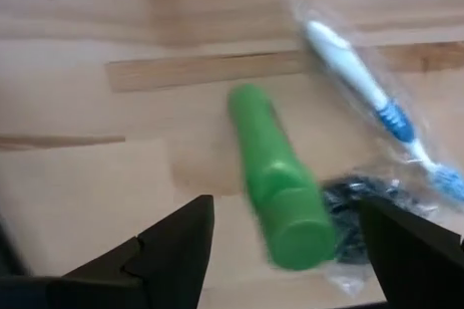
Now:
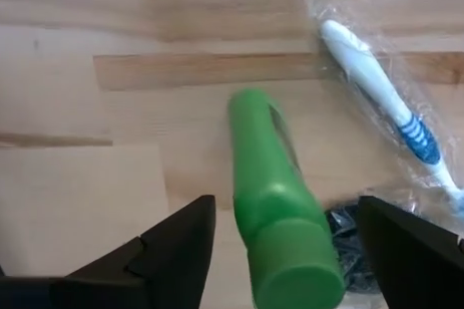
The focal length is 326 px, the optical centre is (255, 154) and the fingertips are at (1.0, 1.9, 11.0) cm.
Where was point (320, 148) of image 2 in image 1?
[310, 134]
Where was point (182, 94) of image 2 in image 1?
[186, 92]
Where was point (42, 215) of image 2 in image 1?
[60, 208]
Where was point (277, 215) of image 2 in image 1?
[279, 186]
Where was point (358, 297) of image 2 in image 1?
[350, 268]
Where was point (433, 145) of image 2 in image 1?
[408, 126]
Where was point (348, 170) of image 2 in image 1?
[336, 152]
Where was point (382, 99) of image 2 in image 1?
[362, 88]
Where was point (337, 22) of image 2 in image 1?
[319, 23]
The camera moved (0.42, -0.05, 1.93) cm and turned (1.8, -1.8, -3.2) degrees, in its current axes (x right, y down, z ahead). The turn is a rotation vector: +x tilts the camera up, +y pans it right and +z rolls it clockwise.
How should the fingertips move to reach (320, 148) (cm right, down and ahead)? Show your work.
In image 1: (310, 134)
Lens distortion: small
With the camera's turn undone = (310, 134) rotated by (-1.8, 1.8, 3.2) degrees = (321, 148)
Shift in x = 321 - 320 = 1 px, too small to triangulate
Estimated depth ~ 16.6 cm
Right of the camera = (x - centre x) * depth / focal length = (320 - 255) * 16.6 / 326 = 3.3 cm
Down from the camera = (y - centre y) * depth / focal length = (148 - 154) * 16.6 / 326 = -0.3 cm
From the fingertips = (right, down, depth) - fingertips = (3.3, -0.3, 16.6) - (1.0, 1.9, 11.0) = (2.3, -2.2, 5.6) cm
Between the fingers? no
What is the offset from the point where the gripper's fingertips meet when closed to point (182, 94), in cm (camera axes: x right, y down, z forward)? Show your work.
In image 1: (186, 92)
Lens distortion: small
With the camera's turn undone = (186, 92) rotated by (-1.8, 1.8, 3.2) degrees = (200, 99)
Shift in x = 200 - 182 = 18 px
Pixels from centre = 200 - 255 = -55 px
Depth = (focal length * move right - pixels from centre * move ahead) / shift = (326 * 0.42 - (-55) * 1.93) / 18 = (136.92 - (-106.15)) / 18 = 243.07 / 18 = 13.5 cm
Right of the camera = (x - centre x) * depth / focal length = (182 - 255) * 13.5 / 326 = -3.0 cm
Down from the camera = (y - centre y) * depth / focal length = (94 - 154) * 13.5 / 326 = -2.5 cm
From the fingertips = (right, down, depth) - fingertips = (-3.0, -2.5, 13.5) - (1.0, 1.9, 11.0) = (-4.0, -4.4, 2.5) cm
Between the fingers? no
